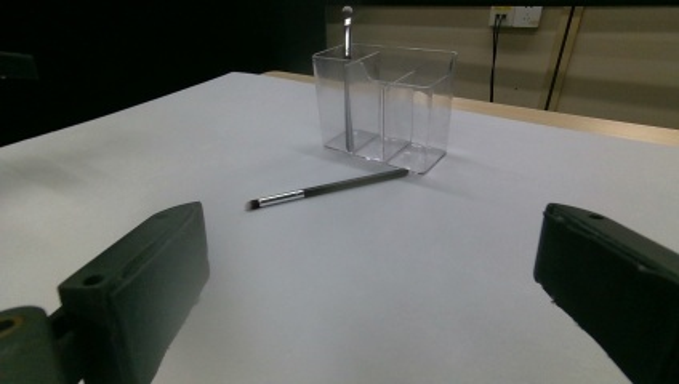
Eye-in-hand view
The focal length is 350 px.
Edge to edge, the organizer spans 13 centimetres.
